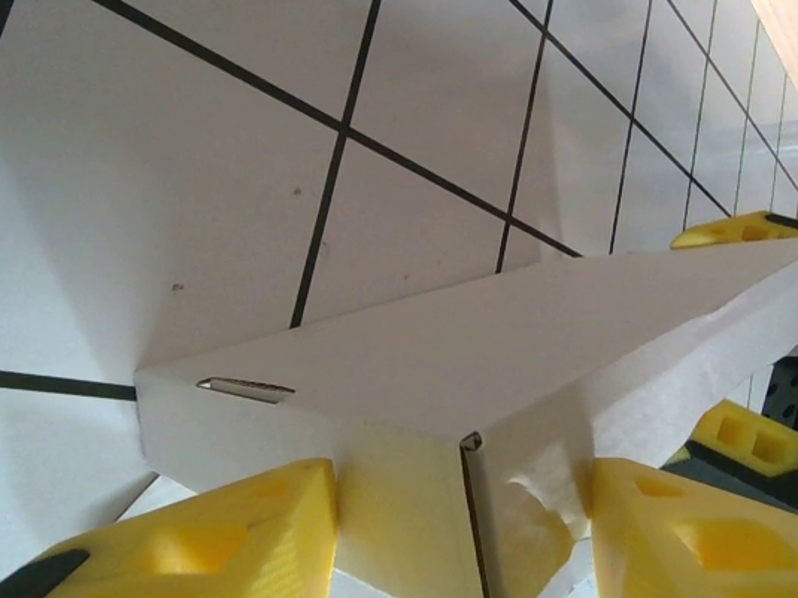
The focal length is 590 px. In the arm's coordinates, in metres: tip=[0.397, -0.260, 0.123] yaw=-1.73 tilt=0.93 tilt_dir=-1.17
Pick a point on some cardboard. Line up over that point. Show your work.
Cardboard: at (463, 403)
Where the gripper would land: (458, 486)
Error right in the image ≈ 0.000 m
Error up in the image ≈ 0.014 m
Image right, in the arm's axes = (cos(yaw), sin(yaw)) = (cos(-1.73), sin(-1.73)) = (-0.159, -0.987)
Image up, in the arm's axes = (-sin(yaw), cos(yaw)) = (0.987, -0.159)
Move = error right * image right + error up * image up = 0.000 * (-0.159, -0.987) + 0.014 * (0.987, -0.159) = (0.014, -0.002) m
New position = tip + move = (0.397, -0.260) + (0.014, -0.002) = (0.411, -0.262) m
Distance to move = sqrt(0.014^2 + (-0.002)^2) = 0.014 m
Lined up to begin with (within 0.02 m)? 0.014 < 0.02, so yes
